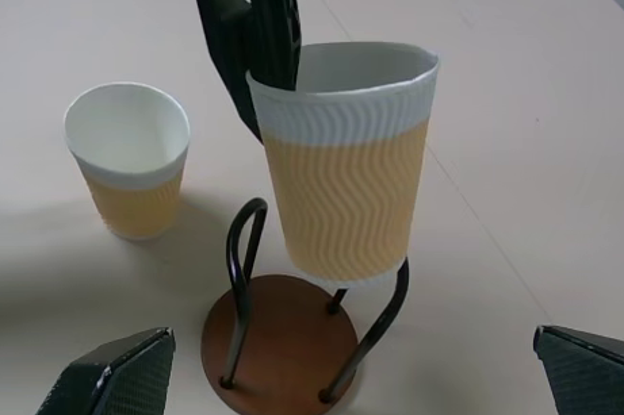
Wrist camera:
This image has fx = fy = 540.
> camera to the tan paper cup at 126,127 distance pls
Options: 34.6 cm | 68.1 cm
34.6 cm
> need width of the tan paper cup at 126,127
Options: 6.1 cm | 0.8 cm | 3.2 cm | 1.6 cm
6.1 cm
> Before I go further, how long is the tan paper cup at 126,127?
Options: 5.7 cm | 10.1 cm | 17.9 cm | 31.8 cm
10.1 cm
